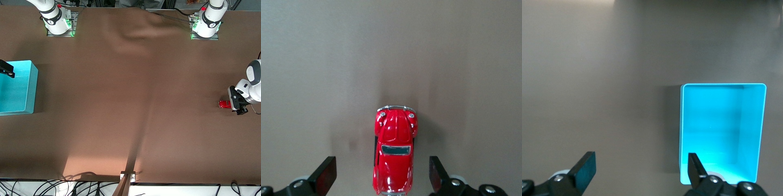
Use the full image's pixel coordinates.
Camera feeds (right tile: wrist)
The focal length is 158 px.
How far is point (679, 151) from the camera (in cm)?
57.2
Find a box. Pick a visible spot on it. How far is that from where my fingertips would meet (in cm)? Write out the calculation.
Where the fingertips would meet: at (643, 155), depth ≈ 16.4 cm
Box: at (681, 122), depth ≈ 49.6 cm
Forward = object depth − fingertip depth = 49.6 − 16.4 = 33.2 cm
Right of the fingertips ≈ 10.0 cm
Down from the fingertips ≈ 1.6 cm
Distance = √(forward² + right² + down²) = √(33.2² + 10.0² + 1.6²) = 34.7 cm
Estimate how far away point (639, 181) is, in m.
0.604
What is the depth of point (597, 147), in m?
0.588
